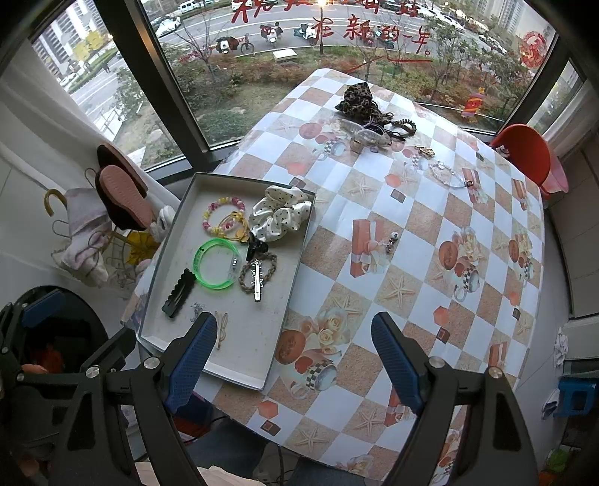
Question: Planning a pinch grasp on the cloth at (281, 211): how wide is it?
Answer: 9.6 cm.

Question: How far from the camera would you say the tray is?
Answer: 30.3 cm.

Question: Length of the straight line joining the tray at (242, 360) and the cloth at (281, 211)?
Answer: 22.1 cm.

Question: What's the range from the camera to the cloth at (281, 211)?
Answer: 31.7 cm.

